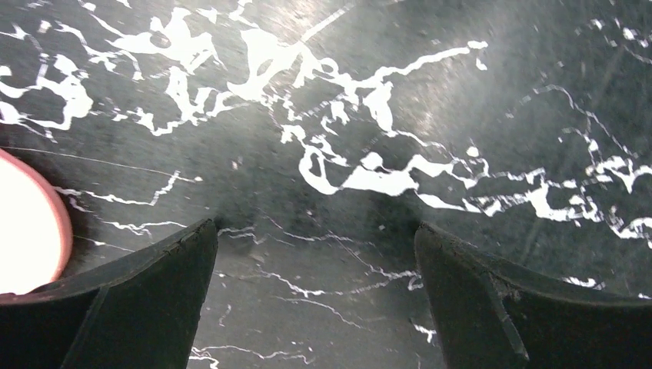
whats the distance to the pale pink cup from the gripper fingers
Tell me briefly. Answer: The gap from the gripper tips to the pale pink cup is around 4.9 in.
